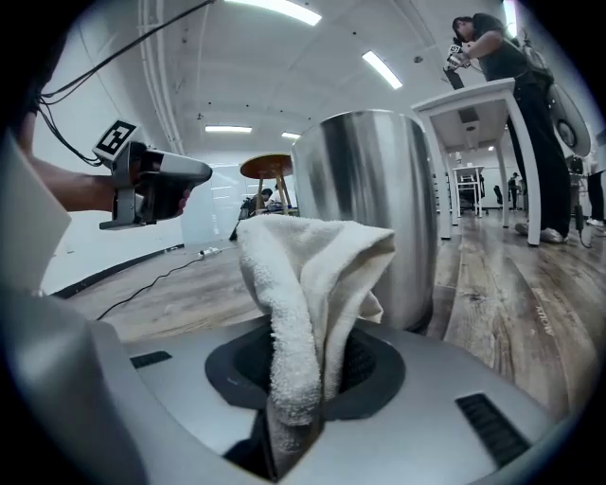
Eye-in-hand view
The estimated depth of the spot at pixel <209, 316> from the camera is 27.2 centimeters.
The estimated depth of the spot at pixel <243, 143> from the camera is 401.7 centimeters.
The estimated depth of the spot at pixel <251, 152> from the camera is 421.3 centimeters.
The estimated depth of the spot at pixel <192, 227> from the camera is 362.1 centimeters.
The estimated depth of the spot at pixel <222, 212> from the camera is 403.5 centimeters.
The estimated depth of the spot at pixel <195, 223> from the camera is 365.2 centimeters.
